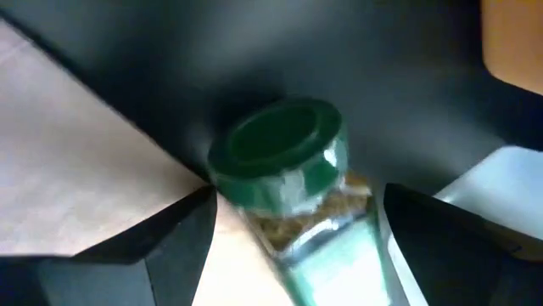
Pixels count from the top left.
(1) Left or right of the claw is the pink cloth @ (76,153)?
Solution: left
(2) How much lateral travel brings the tool tip in line with the green-lidded jar @ (284,161), in mm? Roughly is fine.
Solution: left: 7
(3) Does pointing the jaws straight at the pink cloth @ (76,153) require an upward or a downward shift in the gripper camera image?
Solution: up
(4) How far up or down in the gripper frame must the TCP shift to be aligned with the green-lidded jar @ (284,161), in mm? Roughly is fine.
Solution: up: 26
